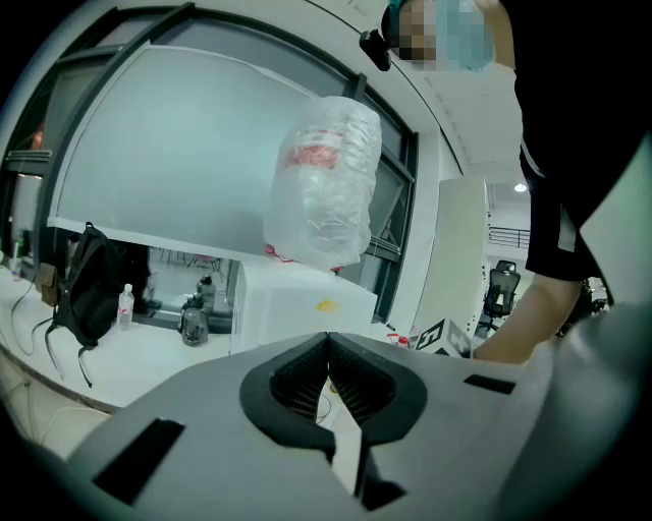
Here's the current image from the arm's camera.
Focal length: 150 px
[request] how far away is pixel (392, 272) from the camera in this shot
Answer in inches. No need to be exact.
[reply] 62 inches.
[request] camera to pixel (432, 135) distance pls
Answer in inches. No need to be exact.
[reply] 53 inches.
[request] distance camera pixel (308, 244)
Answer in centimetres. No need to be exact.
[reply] 32 centimetres.
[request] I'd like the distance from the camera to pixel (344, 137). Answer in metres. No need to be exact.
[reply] 0.31 metres.
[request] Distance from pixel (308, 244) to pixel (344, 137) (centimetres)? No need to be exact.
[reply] 28 centimetres.
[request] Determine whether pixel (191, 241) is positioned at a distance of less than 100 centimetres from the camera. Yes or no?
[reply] Yes.
